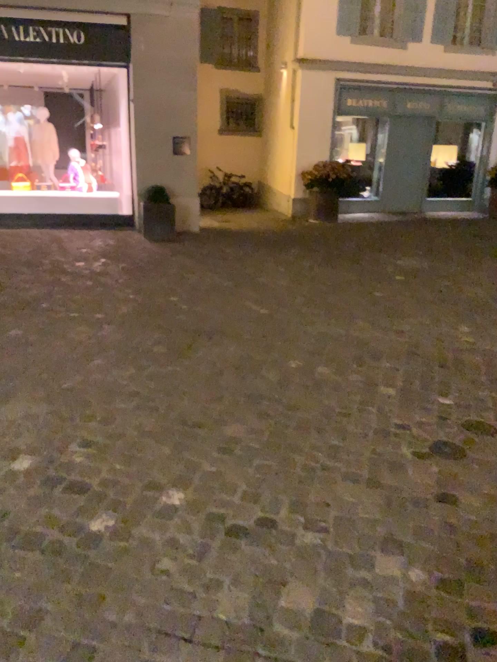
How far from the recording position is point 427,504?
2270 mm

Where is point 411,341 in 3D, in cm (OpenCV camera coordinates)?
(123, 13, 416)

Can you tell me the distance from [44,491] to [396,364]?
2365 mm

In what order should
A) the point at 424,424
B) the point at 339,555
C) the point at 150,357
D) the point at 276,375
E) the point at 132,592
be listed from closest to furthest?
the point at 132,592 → the point at 339,555 → the point at 424,424 → the point at 276,375 → the point at 150,357

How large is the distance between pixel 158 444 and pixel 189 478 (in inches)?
12.6

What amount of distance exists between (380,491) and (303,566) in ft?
1.86

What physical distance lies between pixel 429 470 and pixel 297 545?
2.65ft

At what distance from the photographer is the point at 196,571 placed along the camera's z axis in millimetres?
1917

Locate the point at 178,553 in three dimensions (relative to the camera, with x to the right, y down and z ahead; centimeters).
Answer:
(-25, 83, 200)

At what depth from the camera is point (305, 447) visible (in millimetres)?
2682

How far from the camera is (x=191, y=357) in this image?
12.4 ft

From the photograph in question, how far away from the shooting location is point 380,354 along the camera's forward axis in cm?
390

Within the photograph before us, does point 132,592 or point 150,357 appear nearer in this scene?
point 132,592

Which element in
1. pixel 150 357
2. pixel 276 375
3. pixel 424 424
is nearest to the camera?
pixel 424 424

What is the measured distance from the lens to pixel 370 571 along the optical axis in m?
1.92

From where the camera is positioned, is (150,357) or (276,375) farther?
(150,357)

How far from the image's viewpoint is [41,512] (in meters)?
2.18

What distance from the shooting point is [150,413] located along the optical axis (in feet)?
9.72

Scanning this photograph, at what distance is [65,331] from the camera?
422 centimetres

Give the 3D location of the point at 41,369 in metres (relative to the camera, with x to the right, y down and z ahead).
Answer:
(-1.30, 0.29, 3.49)

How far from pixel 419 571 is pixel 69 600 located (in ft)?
3.86

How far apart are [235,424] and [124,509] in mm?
836
